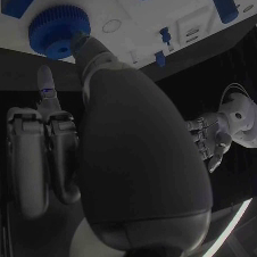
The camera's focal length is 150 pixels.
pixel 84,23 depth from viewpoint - 11.4 centimetres
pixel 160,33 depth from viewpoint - 22.2 centimetres
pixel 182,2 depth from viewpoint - 13.5 centimetres
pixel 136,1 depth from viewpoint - 11.0 centimetres
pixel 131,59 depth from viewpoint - 30.1 centimetres
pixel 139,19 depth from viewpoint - 14.2 centimetres
